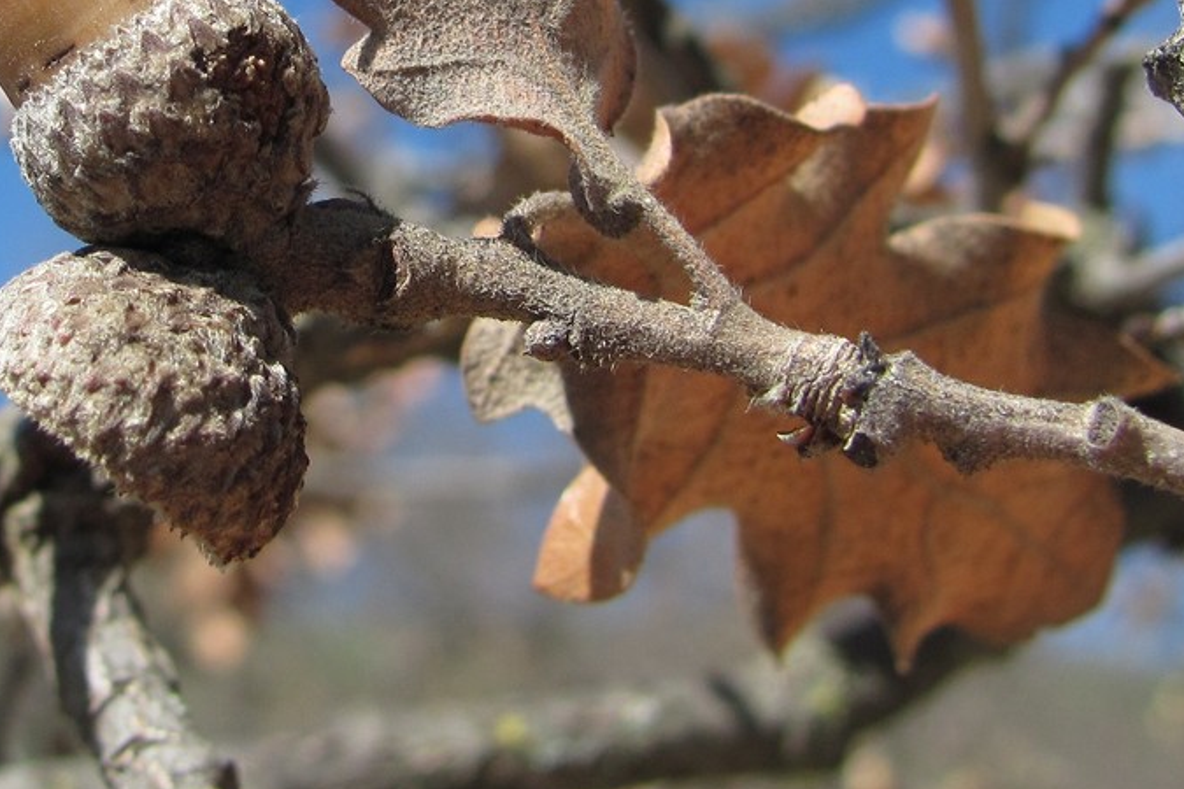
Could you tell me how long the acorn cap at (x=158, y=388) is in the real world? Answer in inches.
0.6 in.
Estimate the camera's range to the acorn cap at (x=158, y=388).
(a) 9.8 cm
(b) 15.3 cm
(a) 9.8 cm
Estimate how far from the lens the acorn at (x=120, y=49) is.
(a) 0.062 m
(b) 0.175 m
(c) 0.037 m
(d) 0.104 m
(d) 0.104 m
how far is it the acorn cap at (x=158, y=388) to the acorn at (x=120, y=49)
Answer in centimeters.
1.6 cm.
